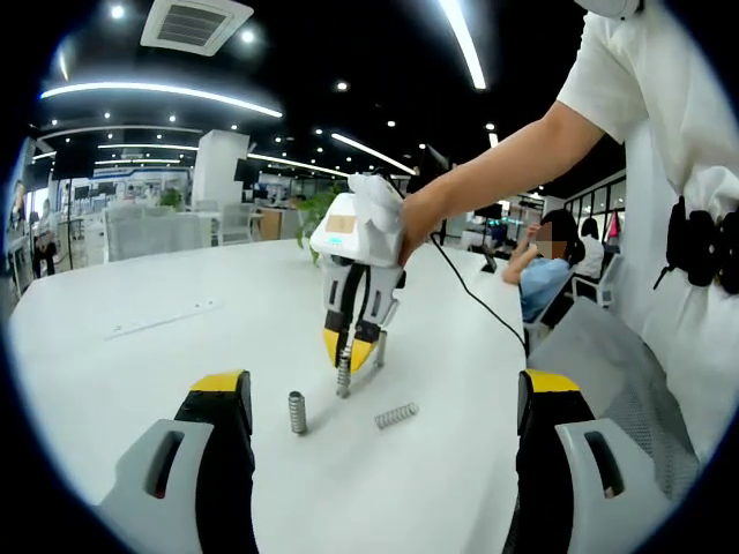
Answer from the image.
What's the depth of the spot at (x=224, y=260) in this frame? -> I'd say 76 centimeters.
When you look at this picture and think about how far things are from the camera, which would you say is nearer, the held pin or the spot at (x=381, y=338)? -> The held pin is in front.
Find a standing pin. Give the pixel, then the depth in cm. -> (x=298, y=412), 20 centimeters
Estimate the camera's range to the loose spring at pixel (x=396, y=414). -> 25 centimeters, roughly.
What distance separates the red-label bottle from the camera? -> I can't see the red-label bottle here.
